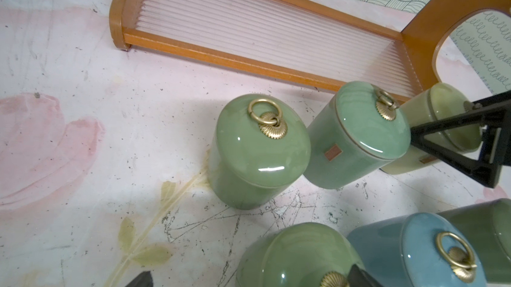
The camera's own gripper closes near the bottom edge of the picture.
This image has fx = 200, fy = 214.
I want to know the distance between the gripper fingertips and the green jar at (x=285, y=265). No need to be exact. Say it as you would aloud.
three centimetres
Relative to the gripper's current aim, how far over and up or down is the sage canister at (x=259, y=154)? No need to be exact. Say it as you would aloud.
zero centimetres to the right and three centimetres up
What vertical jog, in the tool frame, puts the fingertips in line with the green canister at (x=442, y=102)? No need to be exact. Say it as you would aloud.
five centimetres up
